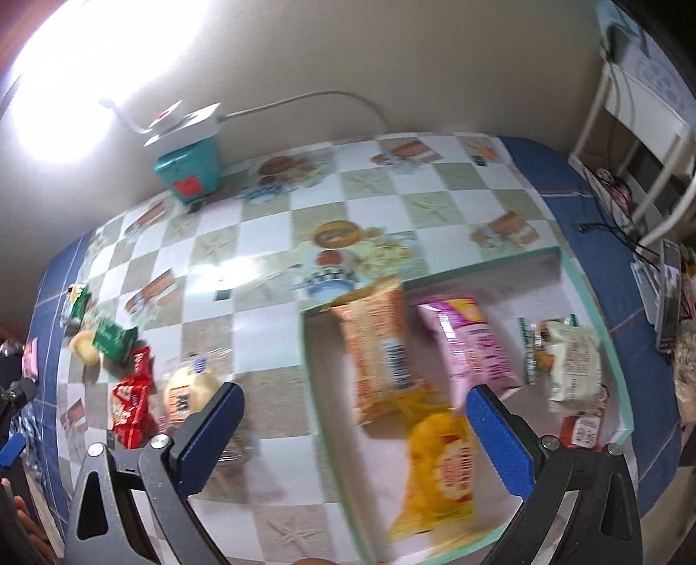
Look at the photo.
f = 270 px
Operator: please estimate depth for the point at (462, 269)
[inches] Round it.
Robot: It's about 9 in away.
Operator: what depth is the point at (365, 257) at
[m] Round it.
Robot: 0.27 m or so.
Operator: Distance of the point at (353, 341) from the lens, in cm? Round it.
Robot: The camera is 19 cm from the point at (353, 341).
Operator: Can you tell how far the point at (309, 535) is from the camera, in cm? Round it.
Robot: 16 cm from the camera.
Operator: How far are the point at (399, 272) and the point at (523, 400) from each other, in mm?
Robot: Straight line: 171 mm.
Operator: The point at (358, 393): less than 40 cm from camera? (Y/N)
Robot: Y
